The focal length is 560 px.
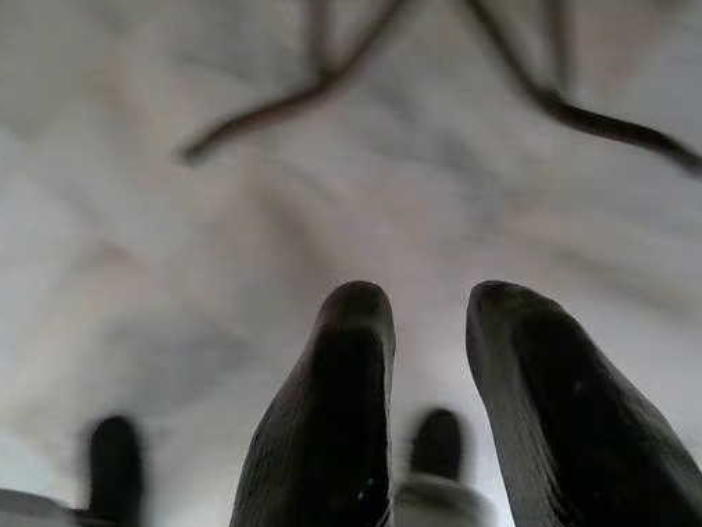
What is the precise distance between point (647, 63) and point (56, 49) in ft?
2.747

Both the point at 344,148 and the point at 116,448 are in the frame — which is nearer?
the point at 116,448

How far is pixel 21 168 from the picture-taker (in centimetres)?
80.1

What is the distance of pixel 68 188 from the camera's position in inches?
31.03

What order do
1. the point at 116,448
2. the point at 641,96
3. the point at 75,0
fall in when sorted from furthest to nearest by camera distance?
the point at 75,0 > the point at 641,96 > the point at 116,448

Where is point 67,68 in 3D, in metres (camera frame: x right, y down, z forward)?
(-0.409, -0.281, 0.821)

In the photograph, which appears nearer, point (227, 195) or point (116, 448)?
point (116, 448)

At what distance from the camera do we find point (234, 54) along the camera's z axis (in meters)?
0.802

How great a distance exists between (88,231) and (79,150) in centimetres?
12.0

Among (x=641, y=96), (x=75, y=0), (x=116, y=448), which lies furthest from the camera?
(x=75, y=0)

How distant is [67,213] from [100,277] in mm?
110

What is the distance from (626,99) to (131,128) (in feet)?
2.228

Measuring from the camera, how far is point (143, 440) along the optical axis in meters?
0.653

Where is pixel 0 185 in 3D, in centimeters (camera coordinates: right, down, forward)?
(-49.0, -10.8, 79.9)

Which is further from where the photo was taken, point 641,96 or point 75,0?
point 75,0

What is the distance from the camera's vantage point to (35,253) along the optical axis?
0.771 metres

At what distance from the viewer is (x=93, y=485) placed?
1.966 feet

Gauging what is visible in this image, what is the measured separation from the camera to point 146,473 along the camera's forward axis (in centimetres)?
64.3

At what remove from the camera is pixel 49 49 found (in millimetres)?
829

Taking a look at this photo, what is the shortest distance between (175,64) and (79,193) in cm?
22.6

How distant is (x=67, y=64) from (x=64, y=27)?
0.198ft

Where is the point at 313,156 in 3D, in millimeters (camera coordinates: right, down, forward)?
(-50, -142, 752)

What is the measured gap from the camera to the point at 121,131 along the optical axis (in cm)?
79.7
